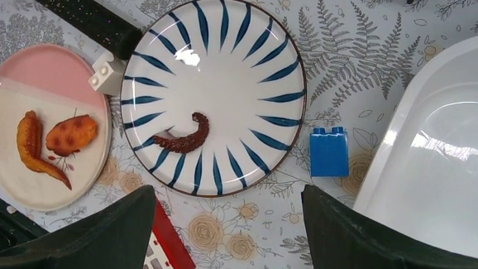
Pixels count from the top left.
**Suppose two grippers wait at opposite side edges of the image. Which one, right or left, has the shorter reach to the blue block near (328,146)?
A. left
B. right**
B

**Gust hitting the blue block near (328,146) on its outward-facing side: would it move left or right in the photo?
A. left
B. right**
A

